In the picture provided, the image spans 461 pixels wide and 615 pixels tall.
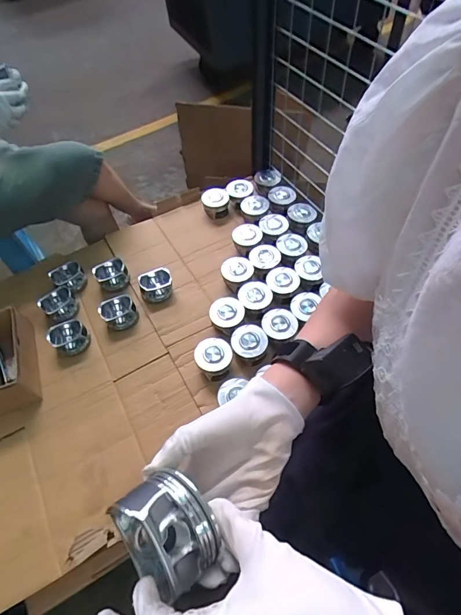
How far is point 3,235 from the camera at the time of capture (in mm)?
935

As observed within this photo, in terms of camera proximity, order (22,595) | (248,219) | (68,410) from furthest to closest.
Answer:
(248,219)
(68,410)
(22,595)

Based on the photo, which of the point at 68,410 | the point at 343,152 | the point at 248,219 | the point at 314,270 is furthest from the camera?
the point at 248,219

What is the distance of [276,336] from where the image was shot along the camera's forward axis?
790mm

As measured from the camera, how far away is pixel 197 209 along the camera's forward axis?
1056 mm

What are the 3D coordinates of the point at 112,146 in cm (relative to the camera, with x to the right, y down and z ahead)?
(-54.4, -74.2, 174.9)

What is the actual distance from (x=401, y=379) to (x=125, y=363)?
25.21 inches

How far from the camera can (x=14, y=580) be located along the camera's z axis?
61.1 centimetres

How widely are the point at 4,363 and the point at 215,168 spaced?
2.871ft

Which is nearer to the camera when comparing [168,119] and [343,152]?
[343,152]

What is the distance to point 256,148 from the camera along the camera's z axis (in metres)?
1.011

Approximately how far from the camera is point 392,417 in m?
0.318

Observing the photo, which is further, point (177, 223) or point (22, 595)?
point (177, 223)

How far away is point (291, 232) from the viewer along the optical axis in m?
0.931

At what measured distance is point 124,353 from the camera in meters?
0.829

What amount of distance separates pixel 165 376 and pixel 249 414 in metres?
0.482

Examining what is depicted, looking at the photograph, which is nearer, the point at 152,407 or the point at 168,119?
the point at 152,407

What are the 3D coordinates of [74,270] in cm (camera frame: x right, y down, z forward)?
(-38.3, -9.0, 92.9)

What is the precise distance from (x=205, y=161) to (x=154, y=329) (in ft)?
2.204

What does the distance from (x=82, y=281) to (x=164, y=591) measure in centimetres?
76.3

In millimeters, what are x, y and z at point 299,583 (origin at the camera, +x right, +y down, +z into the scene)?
(42, 171, 235)

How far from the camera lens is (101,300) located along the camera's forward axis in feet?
2.935

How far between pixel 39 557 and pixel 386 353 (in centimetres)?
66.3
